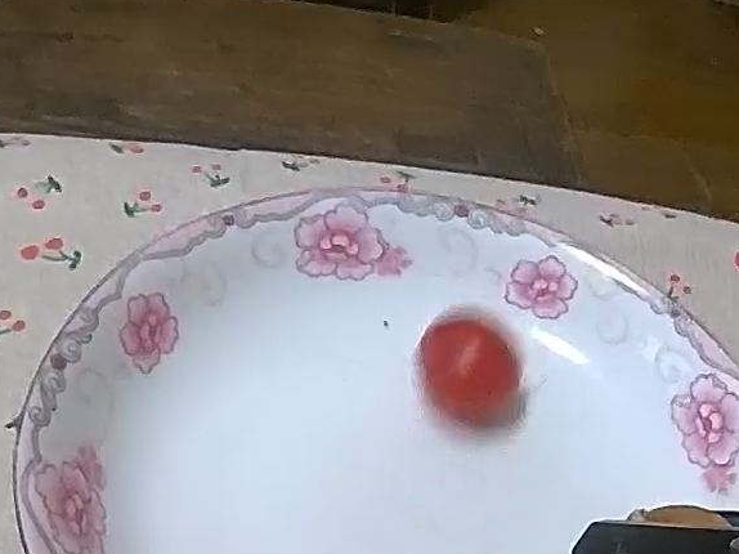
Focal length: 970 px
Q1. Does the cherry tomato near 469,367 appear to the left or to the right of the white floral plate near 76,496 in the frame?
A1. right

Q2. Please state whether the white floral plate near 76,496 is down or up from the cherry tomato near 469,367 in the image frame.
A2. down

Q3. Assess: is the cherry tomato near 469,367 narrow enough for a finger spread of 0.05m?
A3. yes

